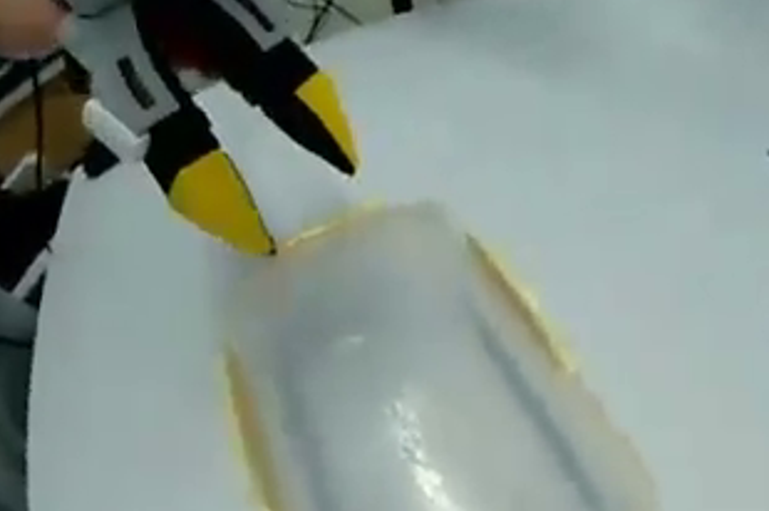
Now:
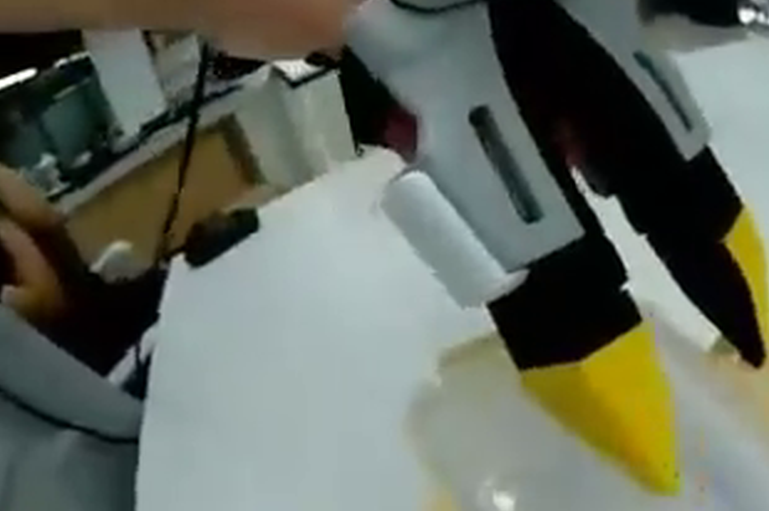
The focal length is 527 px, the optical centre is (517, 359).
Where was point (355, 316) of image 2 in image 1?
hidden
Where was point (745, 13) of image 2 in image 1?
out of view
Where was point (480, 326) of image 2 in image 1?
[336, 231]
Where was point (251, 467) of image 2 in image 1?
[126, 369]
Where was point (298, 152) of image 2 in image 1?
hidden
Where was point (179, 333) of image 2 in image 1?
[74, 244]
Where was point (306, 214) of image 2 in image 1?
hidden
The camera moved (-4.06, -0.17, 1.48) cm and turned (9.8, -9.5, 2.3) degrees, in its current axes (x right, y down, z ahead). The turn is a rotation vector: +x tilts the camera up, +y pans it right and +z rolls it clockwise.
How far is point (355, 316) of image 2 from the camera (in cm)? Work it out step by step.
Same point in image 1: hidden, so can't triangulate
Depth by eye ≈ 36.5 cm
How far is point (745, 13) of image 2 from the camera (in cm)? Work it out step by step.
Same point in image 1: out of view, so can't triangulate
Depth by eye ≈ 361.3 cm
